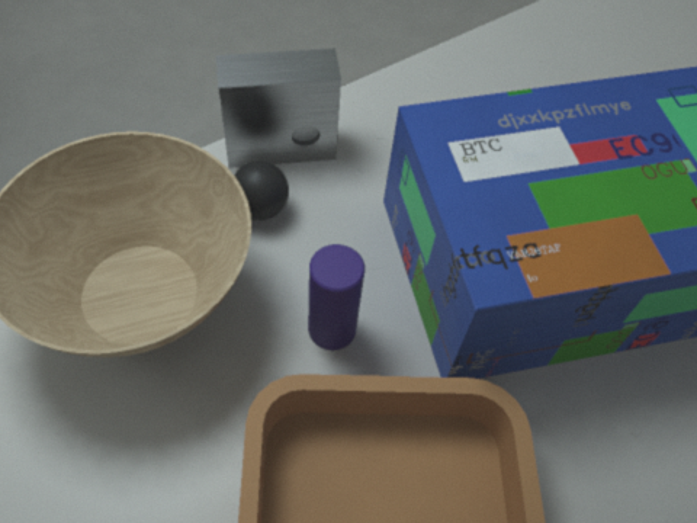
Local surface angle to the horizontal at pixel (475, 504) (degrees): 0 deg
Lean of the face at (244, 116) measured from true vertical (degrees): 0 deg
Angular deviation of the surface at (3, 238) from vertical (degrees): 24 deg
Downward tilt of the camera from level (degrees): 57 deg
